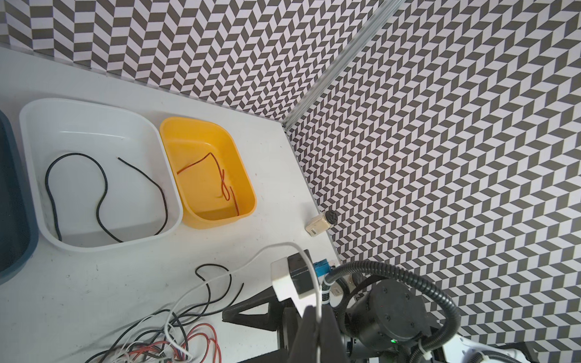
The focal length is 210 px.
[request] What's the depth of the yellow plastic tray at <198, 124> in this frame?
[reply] 56.0 cm
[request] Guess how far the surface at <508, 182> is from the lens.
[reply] 44.8 cm
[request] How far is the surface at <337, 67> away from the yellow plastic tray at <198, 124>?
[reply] 50.3 cm
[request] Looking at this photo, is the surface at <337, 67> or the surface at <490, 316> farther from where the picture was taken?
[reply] The surface at <337, 67>
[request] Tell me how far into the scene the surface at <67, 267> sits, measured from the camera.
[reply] 34.2 cm
